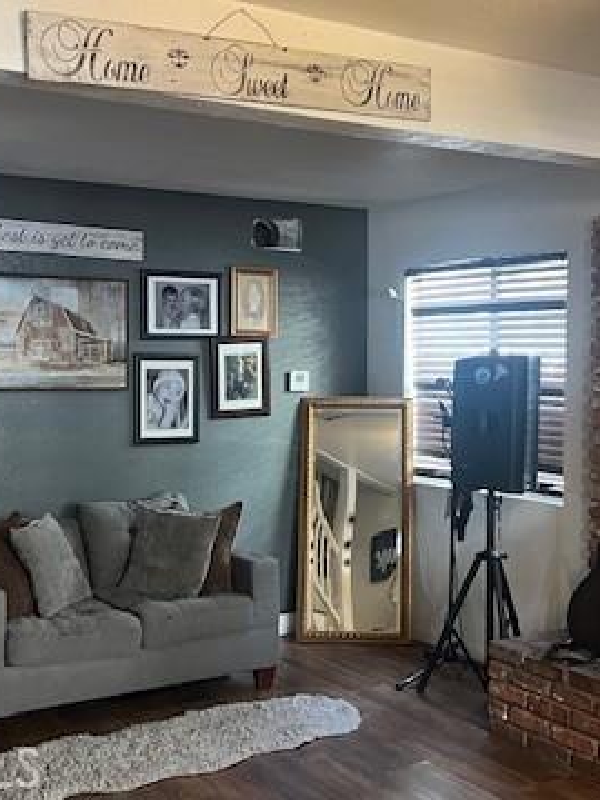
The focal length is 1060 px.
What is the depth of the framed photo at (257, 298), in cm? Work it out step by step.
Edge pixels: (254, 268), (254, 336)
Actual size ~ 35.4 cm
Apparent size = 336 - 268 = 68 px
Distance from the camera = focal length * actual size / apparent size = 1060 * 35.4 / 68 = 551.8 cm
